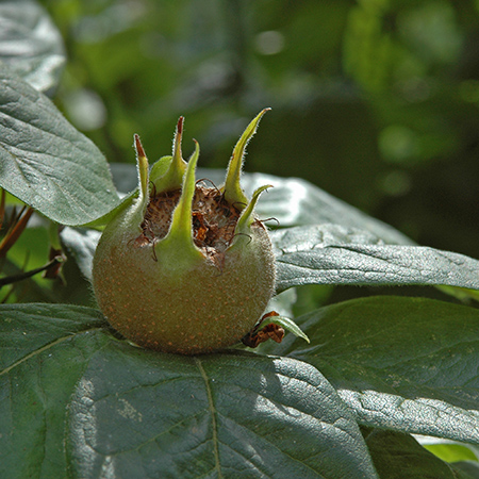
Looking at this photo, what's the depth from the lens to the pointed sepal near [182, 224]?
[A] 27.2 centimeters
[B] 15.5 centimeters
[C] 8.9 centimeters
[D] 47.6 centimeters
B

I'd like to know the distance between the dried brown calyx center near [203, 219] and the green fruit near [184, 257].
1.2 centimeters

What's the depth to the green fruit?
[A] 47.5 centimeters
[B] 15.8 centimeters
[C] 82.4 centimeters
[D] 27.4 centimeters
B

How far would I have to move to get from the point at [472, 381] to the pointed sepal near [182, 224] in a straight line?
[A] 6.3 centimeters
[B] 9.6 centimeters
A

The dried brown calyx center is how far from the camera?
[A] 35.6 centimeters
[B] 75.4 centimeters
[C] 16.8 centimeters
C

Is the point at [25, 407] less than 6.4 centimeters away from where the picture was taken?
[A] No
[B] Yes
A

